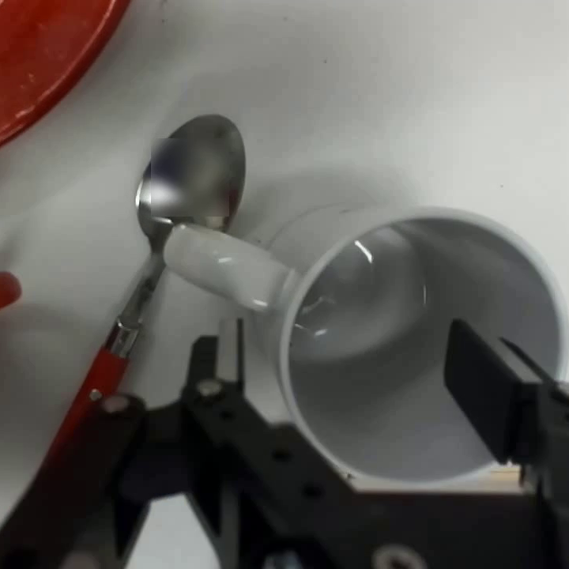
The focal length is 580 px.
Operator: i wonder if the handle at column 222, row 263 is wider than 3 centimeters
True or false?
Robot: false
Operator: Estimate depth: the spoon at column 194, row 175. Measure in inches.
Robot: The spoon at column 194, row 175 is at a depth of 8.9 inches.
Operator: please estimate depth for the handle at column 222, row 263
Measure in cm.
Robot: The distance from the camera to the handle at column 222, row 263 is 17.7 centimeters.
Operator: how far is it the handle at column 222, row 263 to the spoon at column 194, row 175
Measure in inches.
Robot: The distance of the handle at column 222, row 263 from the spoon at column 194, row 175 is about 2.5 inches.
